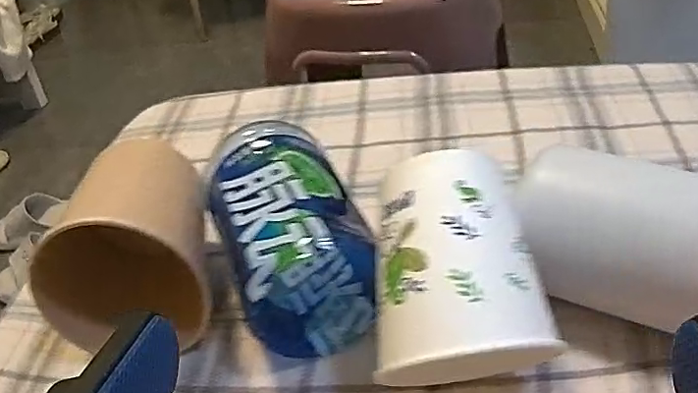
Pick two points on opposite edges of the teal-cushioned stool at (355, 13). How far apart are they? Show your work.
Physical size ≈ 32.9 cm
Edges: (265, 20), (501, 3)
Size in pixels = √((501 - 265)² + (20 - 3)²) = 237 px
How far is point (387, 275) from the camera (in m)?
0.219
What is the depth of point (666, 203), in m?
0.226
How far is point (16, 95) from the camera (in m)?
1.552
